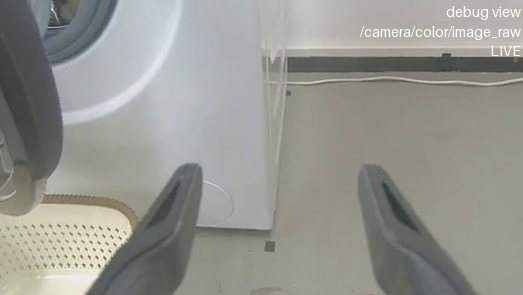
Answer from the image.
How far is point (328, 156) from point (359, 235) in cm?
19.8
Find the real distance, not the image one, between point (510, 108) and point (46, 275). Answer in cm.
97.3
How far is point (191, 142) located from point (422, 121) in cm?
56.1
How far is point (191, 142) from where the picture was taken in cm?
51.5
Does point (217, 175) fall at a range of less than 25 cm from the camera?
no
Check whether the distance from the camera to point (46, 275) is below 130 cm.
yes
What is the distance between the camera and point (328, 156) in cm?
79.3
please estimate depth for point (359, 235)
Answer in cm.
64.4
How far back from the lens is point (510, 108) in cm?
86.5
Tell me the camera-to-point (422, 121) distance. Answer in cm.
85.4
